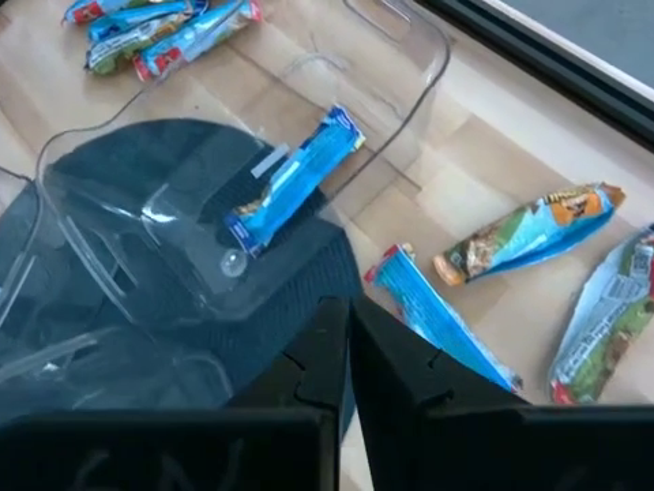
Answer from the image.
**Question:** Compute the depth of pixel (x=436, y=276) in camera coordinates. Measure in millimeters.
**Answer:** 330

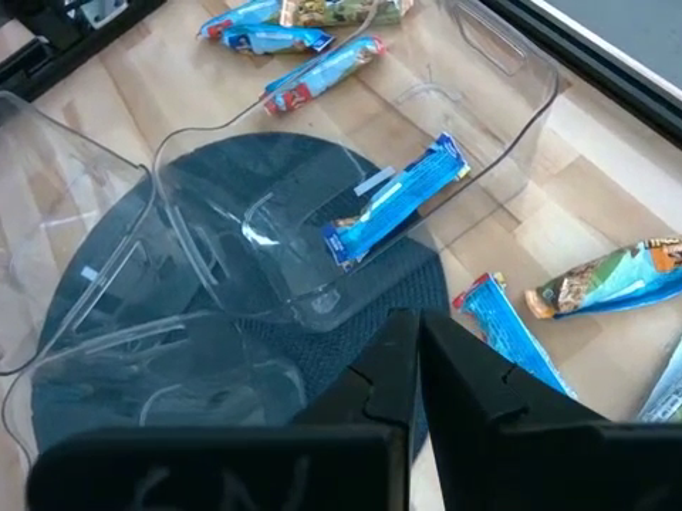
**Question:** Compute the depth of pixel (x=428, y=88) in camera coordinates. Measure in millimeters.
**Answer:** 422

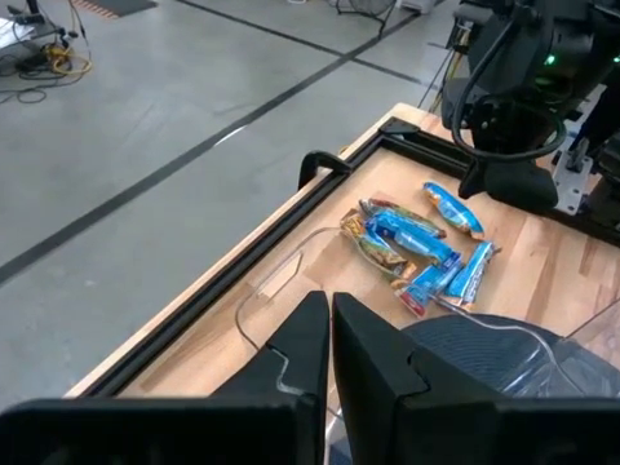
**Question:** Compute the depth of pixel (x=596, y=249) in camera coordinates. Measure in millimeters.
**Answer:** 632

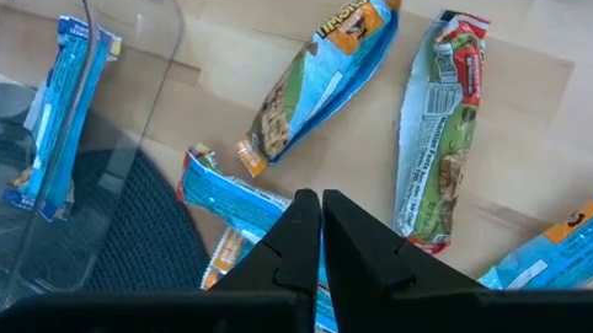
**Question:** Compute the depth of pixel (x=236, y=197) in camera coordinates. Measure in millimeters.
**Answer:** 236

